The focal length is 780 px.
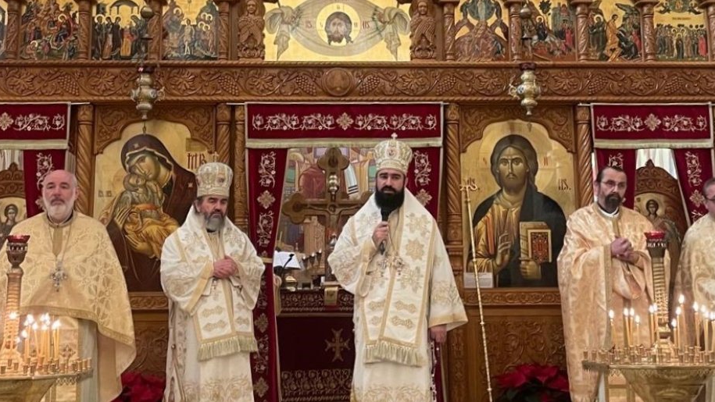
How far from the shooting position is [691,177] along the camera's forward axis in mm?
7444

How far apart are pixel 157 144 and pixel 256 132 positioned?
975 mm

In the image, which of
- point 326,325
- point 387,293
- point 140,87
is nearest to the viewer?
point 387,293

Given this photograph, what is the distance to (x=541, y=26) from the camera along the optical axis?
25.8ft

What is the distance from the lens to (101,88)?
24.2ft

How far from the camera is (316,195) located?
11416mm

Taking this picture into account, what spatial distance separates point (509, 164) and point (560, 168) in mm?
501

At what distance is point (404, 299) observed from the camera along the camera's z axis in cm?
541

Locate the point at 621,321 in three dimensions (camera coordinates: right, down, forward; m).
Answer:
(2.10, 0.96, 6.14)

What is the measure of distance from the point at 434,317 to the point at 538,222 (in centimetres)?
248

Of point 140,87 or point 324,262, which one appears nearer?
point 140,87

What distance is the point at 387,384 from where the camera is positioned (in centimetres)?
526

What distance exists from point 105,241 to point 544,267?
3.98 metres

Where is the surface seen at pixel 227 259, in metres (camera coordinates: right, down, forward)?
(-0.98, 0.44, 5.89)

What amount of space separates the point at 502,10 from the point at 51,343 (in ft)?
17.6

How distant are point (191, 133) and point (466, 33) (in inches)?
114

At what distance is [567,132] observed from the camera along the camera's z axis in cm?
761

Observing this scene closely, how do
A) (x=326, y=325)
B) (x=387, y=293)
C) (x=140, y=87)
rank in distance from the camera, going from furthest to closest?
(x=326, y=325) > (x=140, y=87) > (x=387, y=293)

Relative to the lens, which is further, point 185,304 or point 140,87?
point 140,87

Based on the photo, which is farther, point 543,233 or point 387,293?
point 543,233

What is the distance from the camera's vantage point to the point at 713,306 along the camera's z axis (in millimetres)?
6118

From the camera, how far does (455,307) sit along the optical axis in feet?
17.9

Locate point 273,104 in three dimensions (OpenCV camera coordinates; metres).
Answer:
(-0.80, -0.92, 7.39)
